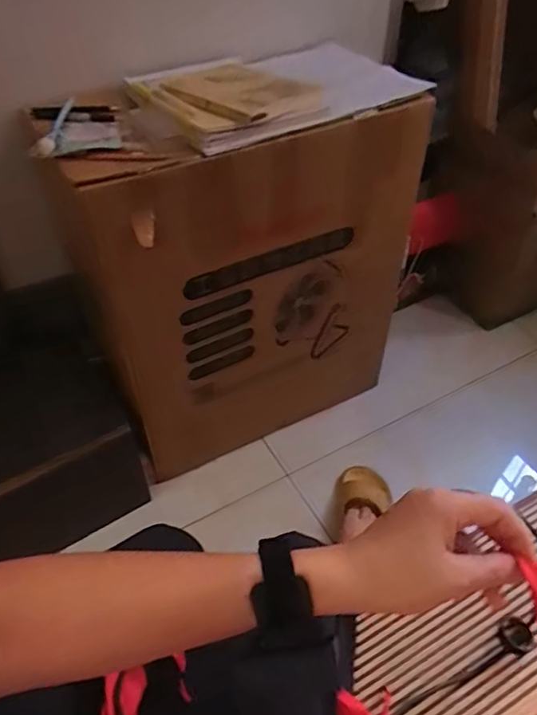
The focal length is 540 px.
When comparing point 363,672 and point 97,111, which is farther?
point 97,111

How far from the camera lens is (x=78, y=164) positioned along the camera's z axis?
72.7 centimetres

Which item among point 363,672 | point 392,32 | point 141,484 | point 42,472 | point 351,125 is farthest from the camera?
point 392,32

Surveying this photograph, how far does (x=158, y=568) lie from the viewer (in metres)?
0.337

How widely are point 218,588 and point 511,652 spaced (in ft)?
1.134

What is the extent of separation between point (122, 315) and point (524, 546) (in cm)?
67.5

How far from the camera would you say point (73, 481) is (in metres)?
1.004

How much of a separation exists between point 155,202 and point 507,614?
2.103ft

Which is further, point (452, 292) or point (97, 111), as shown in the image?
point (452, 292)

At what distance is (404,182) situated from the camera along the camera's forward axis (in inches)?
37.22

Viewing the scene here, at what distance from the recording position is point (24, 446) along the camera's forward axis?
134.0cm

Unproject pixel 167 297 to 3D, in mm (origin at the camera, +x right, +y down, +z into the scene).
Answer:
(-162, -96, 874)

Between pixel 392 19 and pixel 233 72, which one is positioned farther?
pixel 392 19

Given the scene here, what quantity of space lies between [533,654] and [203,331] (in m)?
0.661

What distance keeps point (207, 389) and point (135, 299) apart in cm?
26.9

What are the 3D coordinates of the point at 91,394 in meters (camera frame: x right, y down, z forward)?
(-0.439, 0.093, 1.340)

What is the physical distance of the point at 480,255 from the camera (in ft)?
4.528

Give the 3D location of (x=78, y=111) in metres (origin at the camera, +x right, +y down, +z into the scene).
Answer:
(-0.288, -0.374, 0.823)

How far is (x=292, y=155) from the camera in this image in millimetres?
807

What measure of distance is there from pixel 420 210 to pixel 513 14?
0.501m

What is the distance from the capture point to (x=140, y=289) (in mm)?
844

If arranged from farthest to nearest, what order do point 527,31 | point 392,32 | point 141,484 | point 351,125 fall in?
point 527,31, point 392,32, point 141,484, point 351,125

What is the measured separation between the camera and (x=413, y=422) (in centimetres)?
127.6
